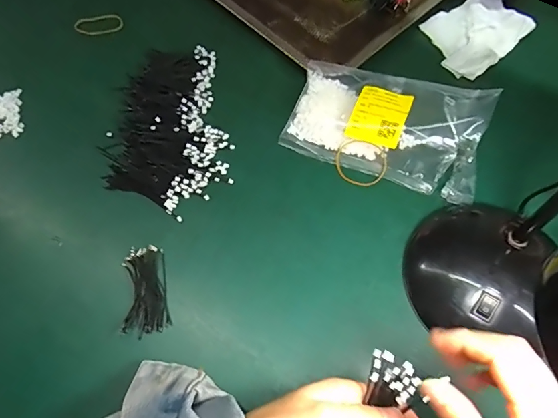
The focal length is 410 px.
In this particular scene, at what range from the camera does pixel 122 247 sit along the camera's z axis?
1.224 ft

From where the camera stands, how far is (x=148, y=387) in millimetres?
293

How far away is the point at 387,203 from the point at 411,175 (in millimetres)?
36

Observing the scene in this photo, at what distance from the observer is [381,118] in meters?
0.397

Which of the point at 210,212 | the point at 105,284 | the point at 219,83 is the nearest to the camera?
the point at 105,284

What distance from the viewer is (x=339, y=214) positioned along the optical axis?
39.7 centimetres

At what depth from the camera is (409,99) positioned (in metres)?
0.402

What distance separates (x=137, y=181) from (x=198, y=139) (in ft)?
0.240

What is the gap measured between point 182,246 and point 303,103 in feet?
0.628

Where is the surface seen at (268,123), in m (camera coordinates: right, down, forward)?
(-0.011, -0.089, 0.427)

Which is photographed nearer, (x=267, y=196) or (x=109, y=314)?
(x=109, y=314)

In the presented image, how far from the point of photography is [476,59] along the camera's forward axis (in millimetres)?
454

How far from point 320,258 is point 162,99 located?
23.4cm

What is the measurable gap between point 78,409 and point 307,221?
9.67 inches

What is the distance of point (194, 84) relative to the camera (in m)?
0.446

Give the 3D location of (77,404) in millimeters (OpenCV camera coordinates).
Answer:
(-156, 151, 313)

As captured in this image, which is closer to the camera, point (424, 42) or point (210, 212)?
point (210, 212)

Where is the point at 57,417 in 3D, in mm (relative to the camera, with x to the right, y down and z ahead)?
(-168, 158, 306)

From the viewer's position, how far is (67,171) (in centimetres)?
41.1

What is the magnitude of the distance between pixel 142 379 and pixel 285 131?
262 millimetres

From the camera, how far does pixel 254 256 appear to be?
1.247 feet

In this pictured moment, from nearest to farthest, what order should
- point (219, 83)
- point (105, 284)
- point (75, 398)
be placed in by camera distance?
1. point (75, 398)
2. point (105, 284)
3. point (219, 83)

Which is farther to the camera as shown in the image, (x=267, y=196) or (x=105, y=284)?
(x=267, y=196)
